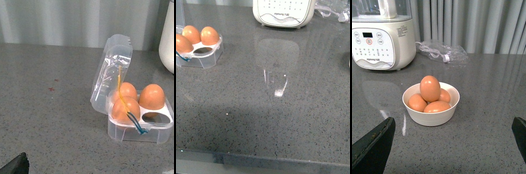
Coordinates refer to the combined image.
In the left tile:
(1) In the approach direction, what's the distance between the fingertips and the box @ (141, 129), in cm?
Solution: Still 17.4 cm.
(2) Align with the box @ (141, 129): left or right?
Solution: It's right for the box @ (141, 129).
